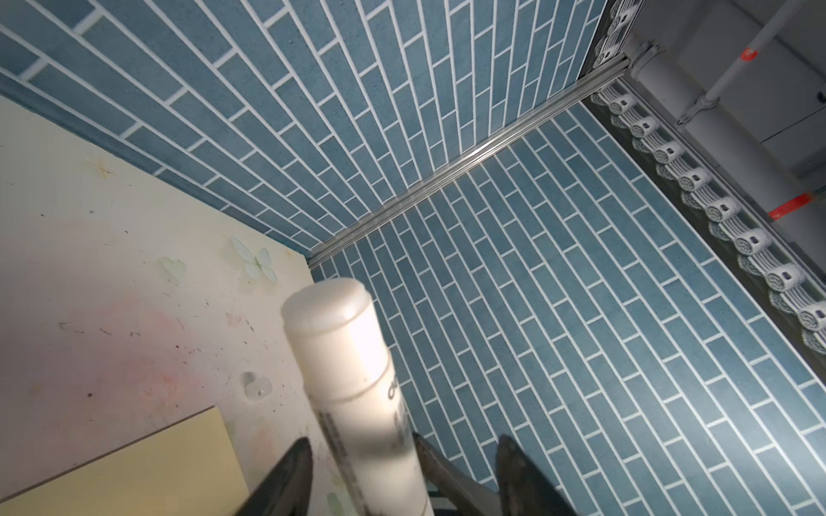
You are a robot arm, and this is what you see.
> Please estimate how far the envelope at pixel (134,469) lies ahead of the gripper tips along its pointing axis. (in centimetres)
9.9 centimetres
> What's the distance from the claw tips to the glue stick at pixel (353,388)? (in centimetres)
3.7 centimetres
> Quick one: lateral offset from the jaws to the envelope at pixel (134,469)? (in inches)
9.2 inches left
